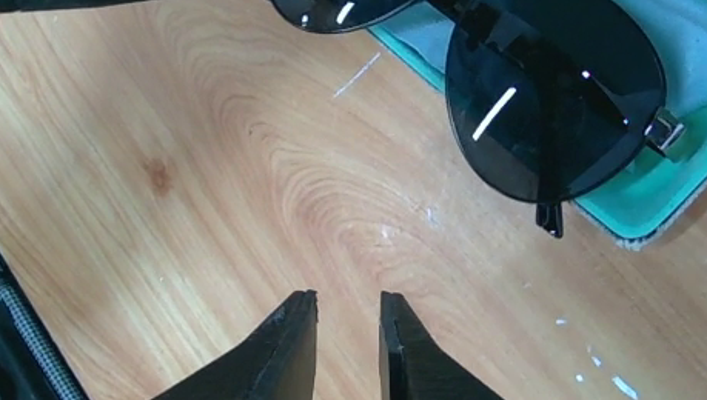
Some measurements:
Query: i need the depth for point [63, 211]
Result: about 0.318 m
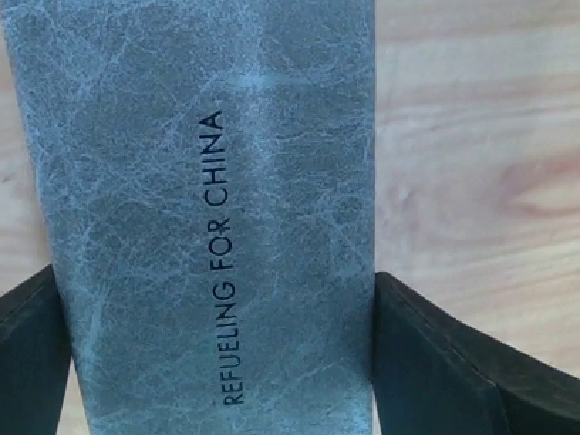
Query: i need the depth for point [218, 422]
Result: about 0.137 m
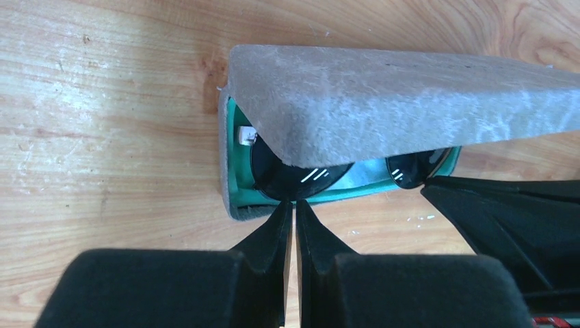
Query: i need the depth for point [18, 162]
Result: about 0.112 m
